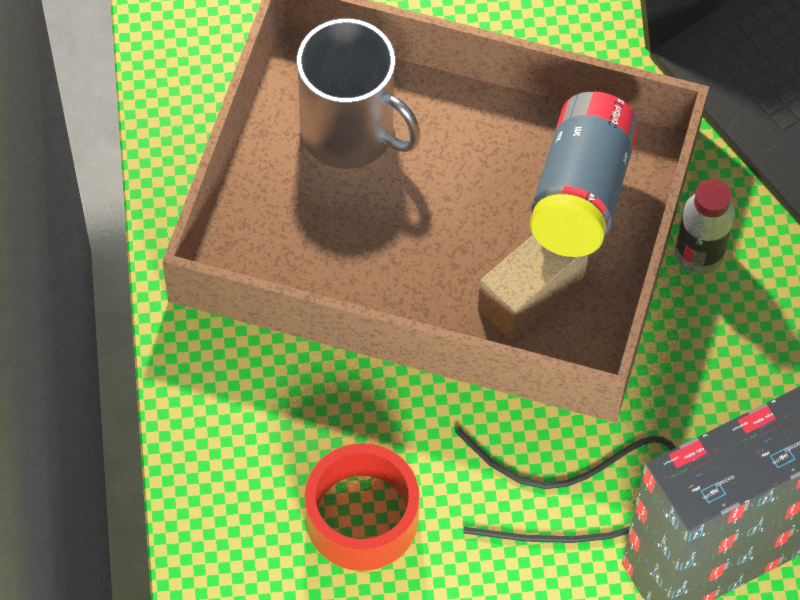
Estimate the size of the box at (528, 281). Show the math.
Physical size ~ 8.4 cm
Edges: (487, 318), (559, 255)
Apparent size = sqrt((559 - 487)**2 + (318 - 255)**2) = 96 px
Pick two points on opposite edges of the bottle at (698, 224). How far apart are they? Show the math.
Physical size ~ 4.3 cm
Edges: (681, 220), (730, 232)
Apparent size = sqrt((730 - 681)**2 + (232 - 220)**2) = 50 px
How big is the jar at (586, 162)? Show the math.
Physical size ~ 15.0 cm
Edges: (559, 254), (607, 94)
Apparent size = sqrt((607 - 559)**2 + (254 - 94)**2) = 167 px
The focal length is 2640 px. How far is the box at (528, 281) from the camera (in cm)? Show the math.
Depth = focal length * physical size / apparent size = 2640 * 8.4 / 96 = 231.0 cm
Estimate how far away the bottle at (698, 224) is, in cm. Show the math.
Depth = focal length * physical size / apparent size = 2640 * 4.3 / 50 = 227.0 cm
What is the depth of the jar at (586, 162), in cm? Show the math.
Depth = focal length * physical size / apparent size = 2640 * 15.0 / 167 = 237.1 cm
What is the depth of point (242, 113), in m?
2.340
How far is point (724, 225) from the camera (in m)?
2.230
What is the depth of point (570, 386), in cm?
219.4
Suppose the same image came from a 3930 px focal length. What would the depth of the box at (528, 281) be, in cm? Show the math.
Depth = focal length * physical size / apparent size = 3930 * 8.4 / 96 = 343.9 cm
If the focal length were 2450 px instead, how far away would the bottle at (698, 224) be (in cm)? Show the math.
Depth = focal length * physical size / apparent size = 2450 * 4.3 / 50 = 210.7 cm
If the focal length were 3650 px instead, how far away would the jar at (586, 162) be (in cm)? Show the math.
Depth = focal length * physical size / apparent size = 3650 * 15.0 / 167 = 327.8 cm
